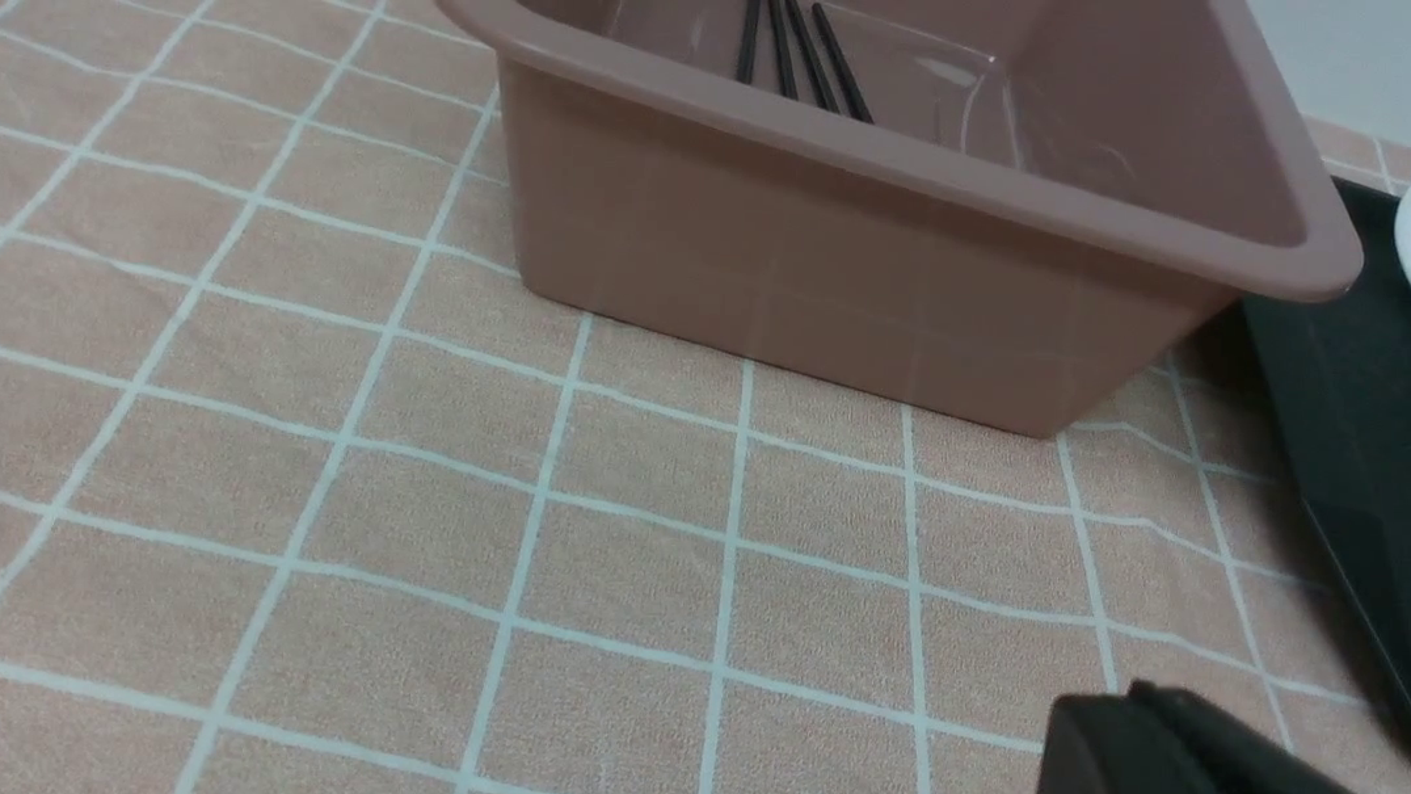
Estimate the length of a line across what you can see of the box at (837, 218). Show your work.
Physical size ≈ 20.2 cm
Edge pixels: (513, 218), (1347, 218)
Size in pixels = 1347 - 513 = 834 px
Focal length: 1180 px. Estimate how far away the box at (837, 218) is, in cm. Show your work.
Distance from the camera = focal length × physical size / size in pixels = 1180 × 20.2 / 834 = 28.6 cm
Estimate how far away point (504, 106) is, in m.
0.268
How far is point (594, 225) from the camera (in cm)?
29.1
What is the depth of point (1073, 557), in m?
0.308
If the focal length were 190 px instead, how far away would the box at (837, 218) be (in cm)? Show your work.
Distance from the camera = focal length × physical size / size in pixels = 190 × 20.2 / 834 = 4.6 cm
